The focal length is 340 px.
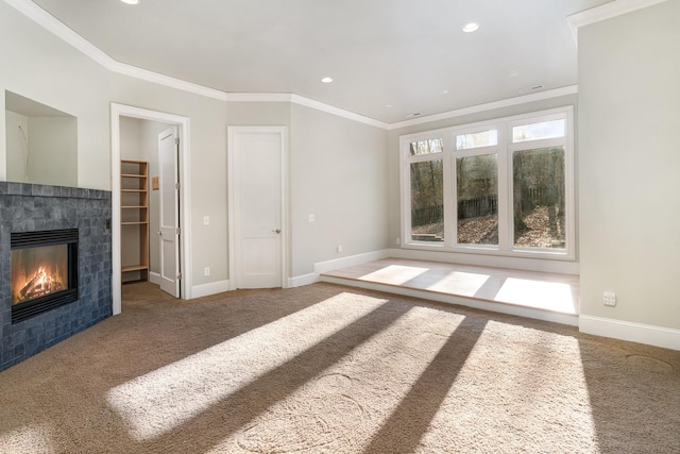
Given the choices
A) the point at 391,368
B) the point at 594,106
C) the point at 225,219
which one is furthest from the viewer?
the point at 225,219

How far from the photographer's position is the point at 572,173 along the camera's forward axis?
17.1 ft

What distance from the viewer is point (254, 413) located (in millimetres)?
2023

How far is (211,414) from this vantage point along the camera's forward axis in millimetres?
2018

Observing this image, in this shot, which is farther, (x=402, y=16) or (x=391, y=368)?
(x=402, y=16)

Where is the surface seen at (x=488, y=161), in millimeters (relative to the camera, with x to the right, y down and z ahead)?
(2702, -1201, 6133)

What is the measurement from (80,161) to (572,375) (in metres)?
4.92

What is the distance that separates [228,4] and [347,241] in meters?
4.21

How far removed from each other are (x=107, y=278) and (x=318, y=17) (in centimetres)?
359

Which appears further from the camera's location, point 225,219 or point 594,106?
point 225,219

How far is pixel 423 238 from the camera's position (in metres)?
7.02

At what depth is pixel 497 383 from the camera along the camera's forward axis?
2328 millimetres

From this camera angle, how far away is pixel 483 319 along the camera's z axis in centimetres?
365

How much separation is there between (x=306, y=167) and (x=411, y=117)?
2628 millimetres

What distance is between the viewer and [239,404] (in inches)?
83.4

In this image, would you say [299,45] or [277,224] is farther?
[277,224]

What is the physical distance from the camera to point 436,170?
6.78 metres

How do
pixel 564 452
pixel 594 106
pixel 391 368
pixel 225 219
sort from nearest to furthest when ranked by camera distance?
pixel 564 452, pixel 391 368, pixel 594 106, pixel 225 219

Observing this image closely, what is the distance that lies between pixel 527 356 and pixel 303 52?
3.76 metres

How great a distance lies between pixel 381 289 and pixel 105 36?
4.40 metres

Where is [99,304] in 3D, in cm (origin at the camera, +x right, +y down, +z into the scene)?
(-267, 86, 373)

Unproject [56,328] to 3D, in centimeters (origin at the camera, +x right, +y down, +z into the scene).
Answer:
(-264, 94, 313)

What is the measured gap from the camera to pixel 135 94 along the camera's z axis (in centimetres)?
415
